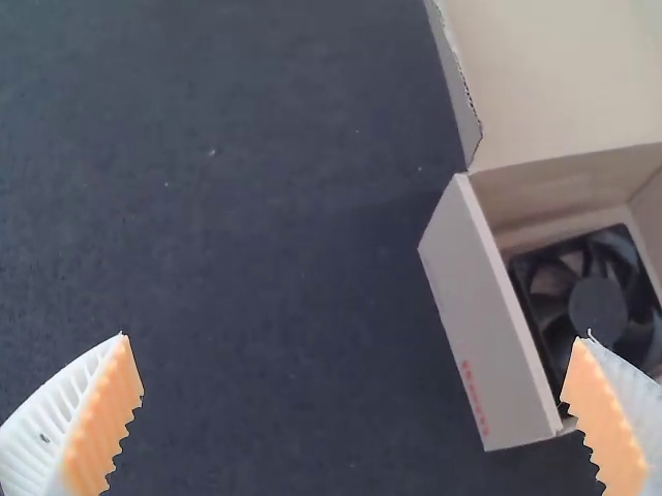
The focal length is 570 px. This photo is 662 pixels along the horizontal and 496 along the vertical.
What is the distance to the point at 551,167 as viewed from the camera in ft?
0.91

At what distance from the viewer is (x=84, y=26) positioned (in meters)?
0.38

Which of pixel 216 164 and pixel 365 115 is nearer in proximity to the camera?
pixel 216 164

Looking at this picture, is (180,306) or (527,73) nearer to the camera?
(527,73)

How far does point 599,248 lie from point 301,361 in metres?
0.19

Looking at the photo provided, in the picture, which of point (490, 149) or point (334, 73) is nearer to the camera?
point (490, 149)

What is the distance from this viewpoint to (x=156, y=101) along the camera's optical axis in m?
0.36

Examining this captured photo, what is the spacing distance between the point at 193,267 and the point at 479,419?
180 mm

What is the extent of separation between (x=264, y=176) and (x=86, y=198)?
0.12 meters

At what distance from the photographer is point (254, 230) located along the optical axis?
1.083ft

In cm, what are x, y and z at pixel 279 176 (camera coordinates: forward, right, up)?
(34.7, -4.7, 5.0)

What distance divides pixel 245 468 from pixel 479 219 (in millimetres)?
172

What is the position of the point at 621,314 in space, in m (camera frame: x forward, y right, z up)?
(0.303, 0.156, -0.033)

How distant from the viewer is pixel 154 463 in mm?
270

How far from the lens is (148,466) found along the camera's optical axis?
269 millimetres

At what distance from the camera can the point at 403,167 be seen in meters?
0.36

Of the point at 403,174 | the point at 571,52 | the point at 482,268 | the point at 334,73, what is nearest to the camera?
the point at 482,268

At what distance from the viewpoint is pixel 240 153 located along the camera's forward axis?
1.147 ft

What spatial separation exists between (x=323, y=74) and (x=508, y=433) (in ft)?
0.88

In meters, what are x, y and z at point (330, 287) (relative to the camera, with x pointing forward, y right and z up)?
(0.322, -0.015, -0.017)

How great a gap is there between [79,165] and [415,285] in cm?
23.1

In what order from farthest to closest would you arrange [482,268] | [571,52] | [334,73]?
[334,73]
[571,52]
[482,268]

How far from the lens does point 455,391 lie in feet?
1.01
